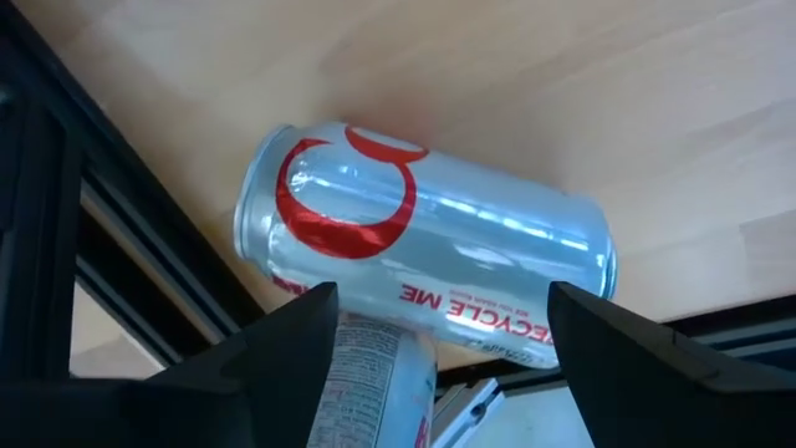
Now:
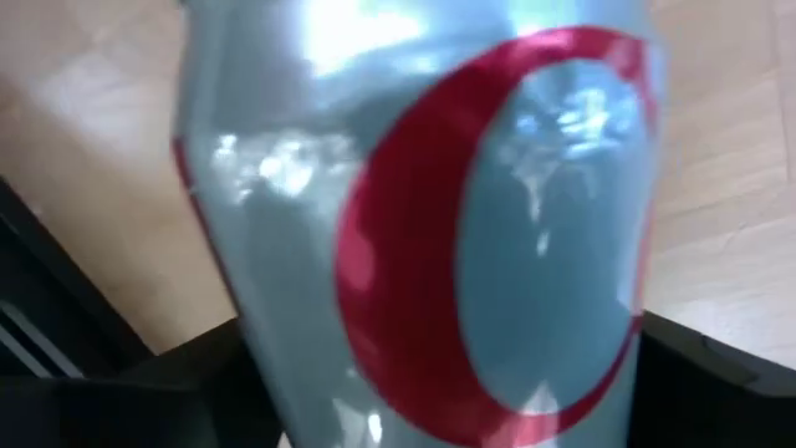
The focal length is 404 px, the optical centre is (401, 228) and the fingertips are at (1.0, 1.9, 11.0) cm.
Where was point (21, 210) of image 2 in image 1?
[92, 106]
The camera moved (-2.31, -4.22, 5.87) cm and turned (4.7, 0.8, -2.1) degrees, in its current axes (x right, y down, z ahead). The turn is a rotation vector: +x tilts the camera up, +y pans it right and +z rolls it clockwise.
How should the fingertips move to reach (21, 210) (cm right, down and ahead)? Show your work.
In image 1: (92, 106)
Lens distortion: small
Without the rotation = (92, 106) rotated by (-4.7, -0.8, 2.1) degrees = (94, 129)
Disparity in y = 129 - 210 = -81 px
Pixels from centre = 129 - 228 = -99 px
Depth = (focal length × move down - pixels from centre × move ahead) / disparity = (404 × (-4.22) - (-99) × 5.87) / (-81) = (-1704.88 - (-581.13)) / (-81) = -1123.75 / (-81) = 13.9 cm
Right of the camera ≈ -13.3 cm
Down from the camera ≈ -0.6 cm
From the fingertips = (right, down, depth) - fingertips = (-13.3, -0.6, 13.9) - (1.0, 1.9, 11.0) = (-14.3, -2.5, 2.9) cm
Between the fingers? no
